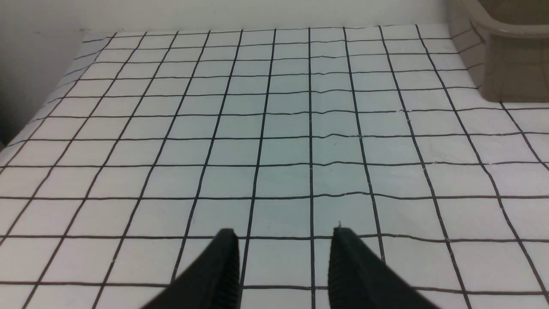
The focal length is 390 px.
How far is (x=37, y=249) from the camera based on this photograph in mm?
295

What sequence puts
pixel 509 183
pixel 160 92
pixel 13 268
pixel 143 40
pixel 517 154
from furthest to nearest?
pixel 143 40, pixel 160 92, pixel 517 154, pixel 509 183, pixel 13 268

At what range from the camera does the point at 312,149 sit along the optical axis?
0.360 metres

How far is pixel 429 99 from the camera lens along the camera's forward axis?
406 millimetres

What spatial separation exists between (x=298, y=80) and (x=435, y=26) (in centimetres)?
22.3

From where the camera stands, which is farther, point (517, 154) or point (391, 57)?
point (391, 57)

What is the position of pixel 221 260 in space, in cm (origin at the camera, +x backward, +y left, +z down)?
(-9.3, 1.3, 2.4)

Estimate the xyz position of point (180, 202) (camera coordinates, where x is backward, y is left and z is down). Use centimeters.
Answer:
(-32.1, 7.9, 3.6)

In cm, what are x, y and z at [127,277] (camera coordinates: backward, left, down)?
(-27.3, 10.4, 8.2)

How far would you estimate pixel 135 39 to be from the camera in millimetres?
558

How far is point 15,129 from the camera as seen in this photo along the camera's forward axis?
740 millimetres

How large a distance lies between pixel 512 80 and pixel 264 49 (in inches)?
11.24

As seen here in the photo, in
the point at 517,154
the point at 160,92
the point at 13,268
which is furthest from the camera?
the point at 160,92

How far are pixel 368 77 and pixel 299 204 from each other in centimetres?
20.8

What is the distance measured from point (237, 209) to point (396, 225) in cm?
12.3

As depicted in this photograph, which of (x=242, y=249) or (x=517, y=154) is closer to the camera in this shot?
(x=242, y=249)

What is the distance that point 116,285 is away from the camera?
10.57 inches

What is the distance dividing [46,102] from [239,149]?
0.257 meters

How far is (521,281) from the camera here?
0.253 metres

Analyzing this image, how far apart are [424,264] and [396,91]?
0.215m

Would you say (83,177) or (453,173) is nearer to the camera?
(453,173)

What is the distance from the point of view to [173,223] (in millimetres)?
306

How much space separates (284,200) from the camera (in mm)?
316
